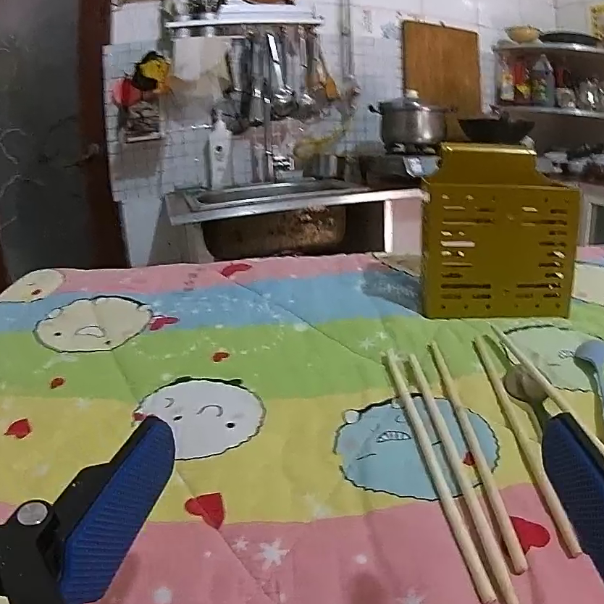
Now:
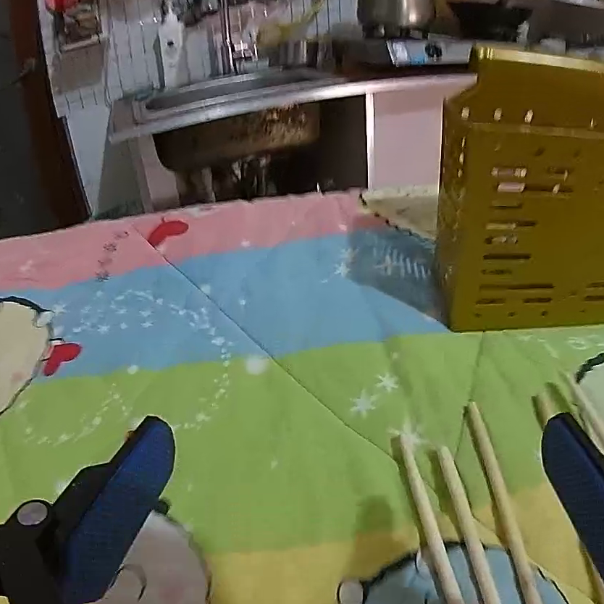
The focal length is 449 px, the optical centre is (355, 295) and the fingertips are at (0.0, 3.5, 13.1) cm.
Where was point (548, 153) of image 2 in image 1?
[478, 201]
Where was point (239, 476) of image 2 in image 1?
[286, 369]
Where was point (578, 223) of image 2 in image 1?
[504, 244]
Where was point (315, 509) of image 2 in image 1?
[333, 383]
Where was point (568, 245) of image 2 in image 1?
[498, 258]
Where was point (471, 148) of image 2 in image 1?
[431, 201]
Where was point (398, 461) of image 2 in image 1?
[385, 364]
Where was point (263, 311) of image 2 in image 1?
[305, 305]
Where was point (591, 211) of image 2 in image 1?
[512, 235]
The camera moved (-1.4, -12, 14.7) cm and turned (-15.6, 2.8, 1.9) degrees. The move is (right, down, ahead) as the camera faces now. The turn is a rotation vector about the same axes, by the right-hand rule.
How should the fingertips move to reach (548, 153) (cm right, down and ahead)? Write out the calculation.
Same point in image 1: (478, 201)
Lens distortion: noticeable, but triangulation still works here
With the camera's turn undone = (478, 201) rotated by (15.6, -2.8, -1.9) degrees = (460, 60)
Shift in y = 60 - 153 = -93 px
Pixels from centre = 60 - 295 = -235 px
Depth = (focal length * move down - pixels from centre * move ahead) / shift = (449 * (-12) - (-235) * 14.7) / (-93) = (-5388 - (-3454.5)) / (-93) = -1933.5 / (-93) = 20.8 cm
Right of the camera ~ 10.0 cm
Down from the camera ~ -7.3 cm
Offset = (right, down, depth) - fingertips = (10.0, -7.3, 20.8) - (0.0, 3.5, 13.1) = (10.0, -10.8, 7.7) cm
Between the fingers? no
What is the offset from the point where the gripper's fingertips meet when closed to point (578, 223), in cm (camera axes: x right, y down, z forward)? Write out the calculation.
Same point in image 1: (504, 244)
Lens distortion: noticeable, but triangulation still works here
With the camera's turn undone = (504, 244) rotated by (15.6, -2.8, -1.9) degrees = (486, 110)
Shift in y = 110 - 223 = -113 px
Pixels from centre = 110 - 295 = -185 px
Depth = (focal length * move down - pixels from centre * move ahead) / shift = (449 * (-12) - (-185) * 14.7) / (-113) = (-5388 - (-2719.5)) / (-113) = -2668.5 / (-113) = 23.6 cm
Right of the camera ~ 13.0 cm
Down from the camera ~ -4.2 cm
Offset = (right, down, depth) - fingertips = (13.0, -4.2, 23.6) - (0.0, 3.5, 13.1) = (13.0, -7.7, 10.5) cm
Between the fingers? no
